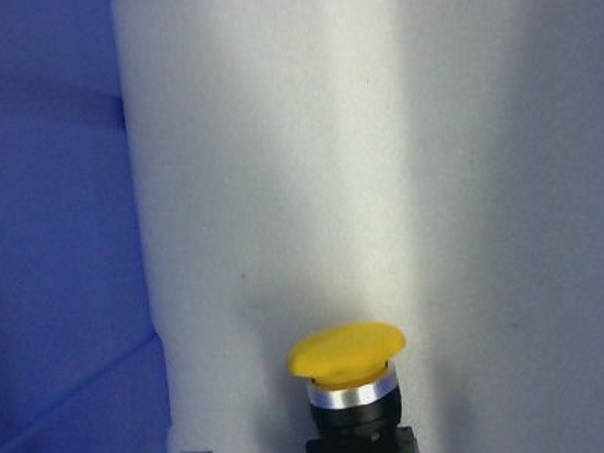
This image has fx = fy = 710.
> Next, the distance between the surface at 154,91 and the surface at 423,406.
0.143 metres.
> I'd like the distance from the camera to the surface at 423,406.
0.246 metres.
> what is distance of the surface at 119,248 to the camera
0.233 metres.
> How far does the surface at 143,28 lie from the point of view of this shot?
0.244 metres.
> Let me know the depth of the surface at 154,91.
0.246 metres.
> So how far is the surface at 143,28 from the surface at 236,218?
0.071 metres.
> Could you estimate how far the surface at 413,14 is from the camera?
0.233 metres.
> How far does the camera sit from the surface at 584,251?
0.232 metres.
